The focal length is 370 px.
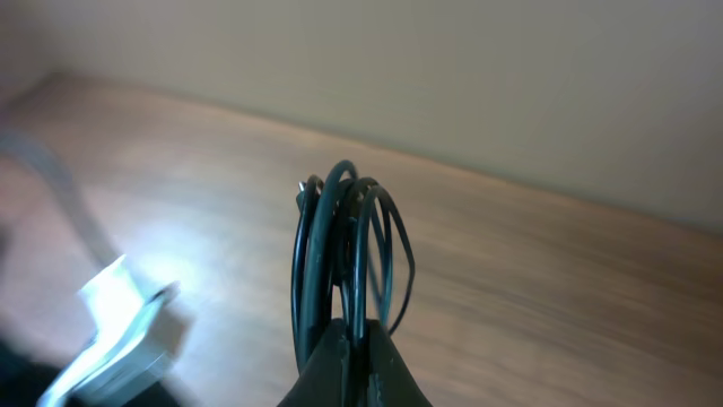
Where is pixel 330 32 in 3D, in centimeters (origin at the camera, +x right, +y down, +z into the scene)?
(-4.3, -27.0, 57.9)

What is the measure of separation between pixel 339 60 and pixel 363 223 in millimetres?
571

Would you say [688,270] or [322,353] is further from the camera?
[688,270]

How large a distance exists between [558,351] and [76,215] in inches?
31.23

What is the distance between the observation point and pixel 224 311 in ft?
1.74

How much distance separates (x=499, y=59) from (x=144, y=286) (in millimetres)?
525

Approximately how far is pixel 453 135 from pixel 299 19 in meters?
0.32

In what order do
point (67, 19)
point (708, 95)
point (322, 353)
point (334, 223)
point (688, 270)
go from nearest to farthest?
point (322, 353) < point (334, 223) < point (708, 95) < point (688, 270) < point (67, 19)

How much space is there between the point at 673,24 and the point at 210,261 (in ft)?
2.27

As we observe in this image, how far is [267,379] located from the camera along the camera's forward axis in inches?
18.82

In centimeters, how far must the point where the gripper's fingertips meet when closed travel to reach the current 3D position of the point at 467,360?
46.7

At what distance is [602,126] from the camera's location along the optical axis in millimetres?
557

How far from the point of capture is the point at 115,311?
19.4 centimetres

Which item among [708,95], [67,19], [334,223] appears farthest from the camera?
[67,19]

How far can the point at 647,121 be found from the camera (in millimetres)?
528

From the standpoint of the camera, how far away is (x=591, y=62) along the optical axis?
492 mm

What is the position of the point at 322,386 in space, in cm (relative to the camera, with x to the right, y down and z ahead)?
(-0.6, 3.1, 6.1)

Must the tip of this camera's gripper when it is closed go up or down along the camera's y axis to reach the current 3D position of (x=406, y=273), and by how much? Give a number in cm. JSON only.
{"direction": "down", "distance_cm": 7.5}

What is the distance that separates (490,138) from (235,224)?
1.525 feet

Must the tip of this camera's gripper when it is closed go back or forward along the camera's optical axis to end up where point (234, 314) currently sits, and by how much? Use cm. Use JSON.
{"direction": "forward", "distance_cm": 43.3}

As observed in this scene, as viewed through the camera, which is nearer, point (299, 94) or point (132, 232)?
point (132, 232)

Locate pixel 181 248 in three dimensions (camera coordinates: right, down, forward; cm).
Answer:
(-28.5, 7.4, 58.9)

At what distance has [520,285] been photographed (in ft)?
1.85

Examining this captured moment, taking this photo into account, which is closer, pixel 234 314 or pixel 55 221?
pixel 234 314

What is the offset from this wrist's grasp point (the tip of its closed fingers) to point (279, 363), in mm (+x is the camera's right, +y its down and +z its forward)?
(-105, 181, 395)

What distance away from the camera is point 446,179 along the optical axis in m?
0.69

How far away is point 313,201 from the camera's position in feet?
0.34
